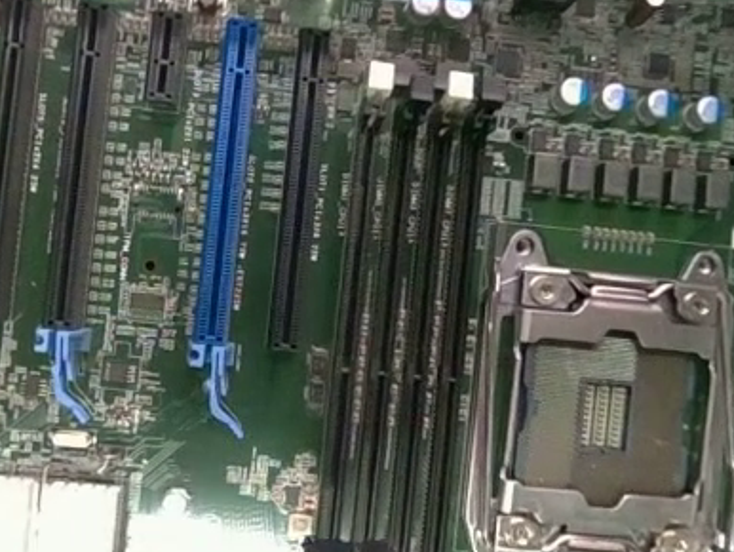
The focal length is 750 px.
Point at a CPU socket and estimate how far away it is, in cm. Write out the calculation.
Location: (603, 429)
Edges: (474, 404), (732, 423)
Size in pixels = sqrt((732 - 474)^2 + (423 - 404)^2) = 259 px
Physical size: about 7.8 cm
Depth = focal length * physical size / size in pixels = 750 * 7.8 / 259 = 22.6 cm
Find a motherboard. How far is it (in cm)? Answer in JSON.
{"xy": [282, 219], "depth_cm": 21.3}
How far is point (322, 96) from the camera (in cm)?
21.0
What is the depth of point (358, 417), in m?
0.214
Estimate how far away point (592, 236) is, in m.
0.219
